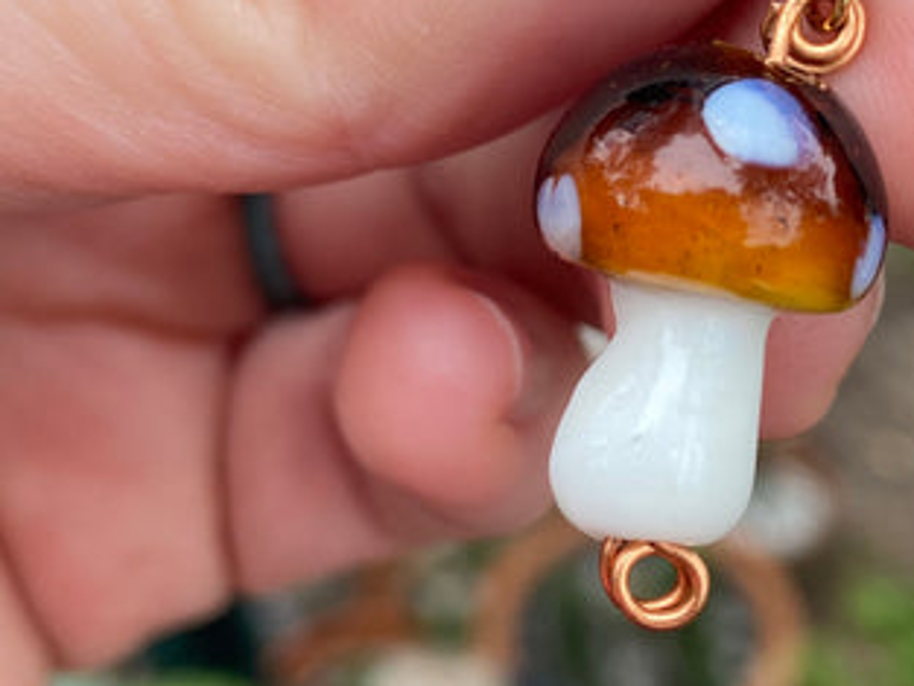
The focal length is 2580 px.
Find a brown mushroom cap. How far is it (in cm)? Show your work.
Location: (716, 182)
Edge pixels: (547, 147), (883, 220)
Size in the image = √((883 − 547)² + (220 − 147)²) = 344 px
Physical size ≈ 1.4 cm
Depth = focal length × physical size / size in the image = 2580 × 1.4 / 344 = 10.5 cm
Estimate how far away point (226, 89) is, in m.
0.113
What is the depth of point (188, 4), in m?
0.110
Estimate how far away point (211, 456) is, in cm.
15.2
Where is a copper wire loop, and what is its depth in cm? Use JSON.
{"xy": [667, 602], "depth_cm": 11.5}
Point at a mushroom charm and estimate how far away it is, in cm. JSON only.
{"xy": [722, 220], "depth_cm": 10.8}
